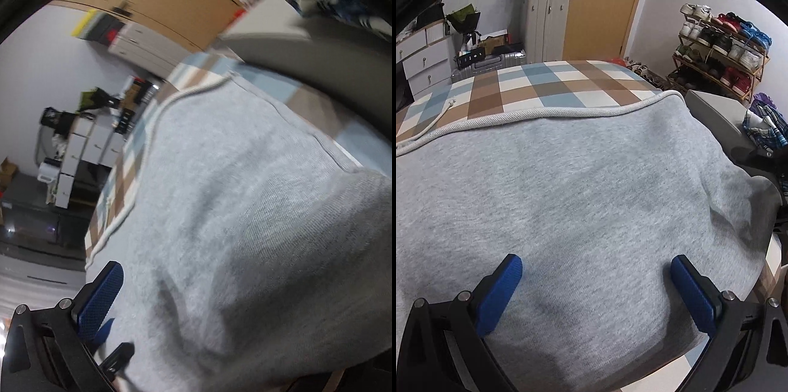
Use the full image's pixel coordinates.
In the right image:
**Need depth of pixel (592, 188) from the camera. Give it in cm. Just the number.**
13.5

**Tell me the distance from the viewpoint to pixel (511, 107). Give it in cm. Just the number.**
25.7

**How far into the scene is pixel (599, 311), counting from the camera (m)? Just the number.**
0.086

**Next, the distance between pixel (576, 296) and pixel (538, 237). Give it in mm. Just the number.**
44

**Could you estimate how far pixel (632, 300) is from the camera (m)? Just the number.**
0.092

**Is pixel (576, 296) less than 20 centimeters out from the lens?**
yes

